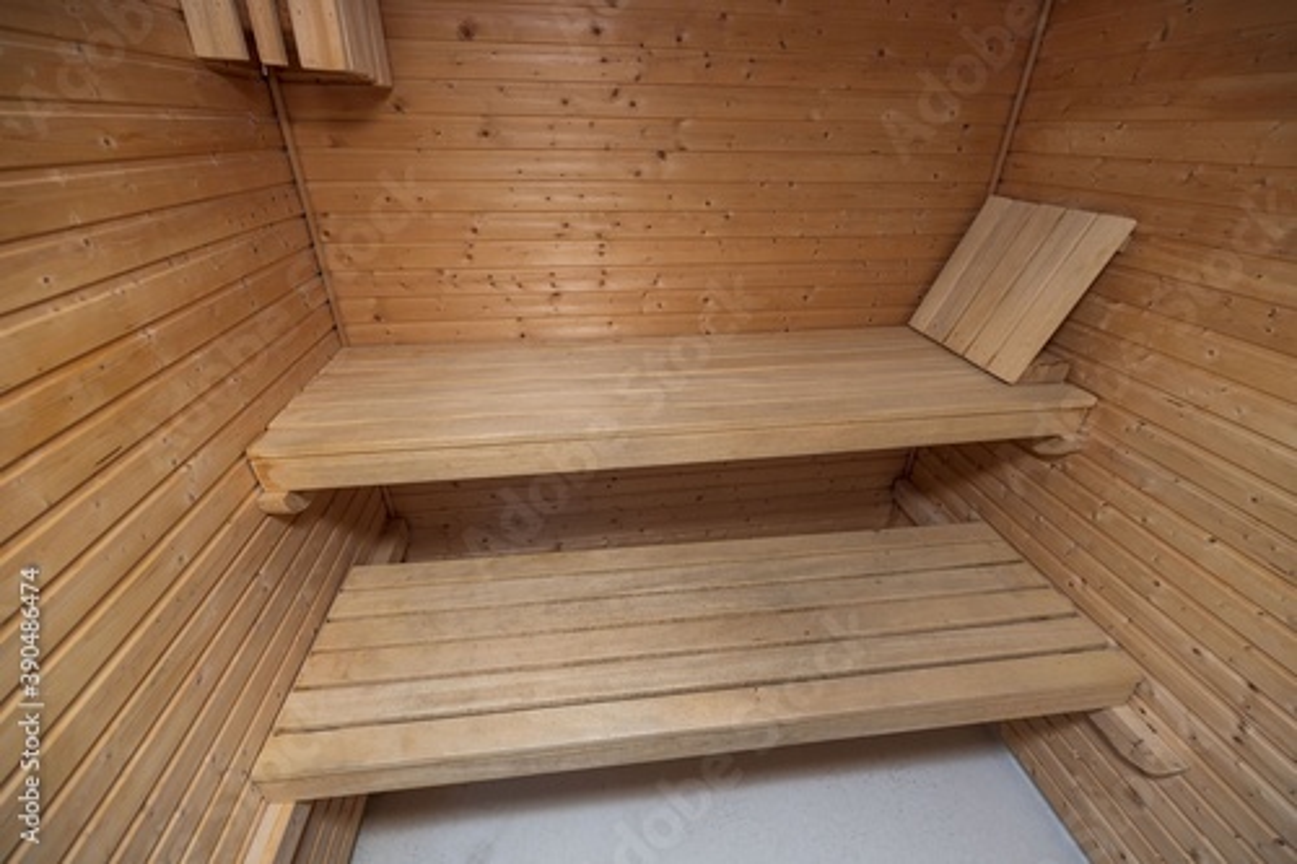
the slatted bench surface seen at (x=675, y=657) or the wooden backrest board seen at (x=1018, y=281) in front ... the slatted bench surface
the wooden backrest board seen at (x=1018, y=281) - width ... 0.33 meters
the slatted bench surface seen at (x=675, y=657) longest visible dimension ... 1.71 meters
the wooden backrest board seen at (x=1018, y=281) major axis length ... 0.51 meters
